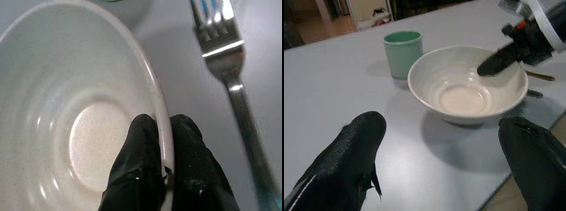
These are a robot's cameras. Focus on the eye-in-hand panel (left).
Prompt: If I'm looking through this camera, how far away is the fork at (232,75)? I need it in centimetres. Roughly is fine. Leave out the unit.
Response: 13

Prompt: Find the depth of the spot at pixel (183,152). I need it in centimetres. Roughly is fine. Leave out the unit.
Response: 6

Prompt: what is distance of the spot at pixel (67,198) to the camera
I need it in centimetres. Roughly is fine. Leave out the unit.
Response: 15

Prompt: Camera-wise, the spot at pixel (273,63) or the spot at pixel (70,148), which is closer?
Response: spot at pixel (273,63)

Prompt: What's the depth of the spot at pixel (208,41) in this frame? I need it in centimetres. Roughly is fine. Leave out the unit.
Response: 14

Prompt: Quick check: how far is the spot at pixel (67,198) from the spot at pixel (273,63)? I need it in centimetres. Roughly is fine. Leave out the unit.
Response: 17

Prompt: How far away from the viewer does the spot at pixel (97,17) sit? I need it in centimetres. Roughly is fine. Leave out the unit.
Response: 9

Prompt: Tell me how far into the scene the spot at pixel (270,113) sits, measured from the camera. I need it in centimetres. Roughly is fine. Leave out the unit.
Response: 11

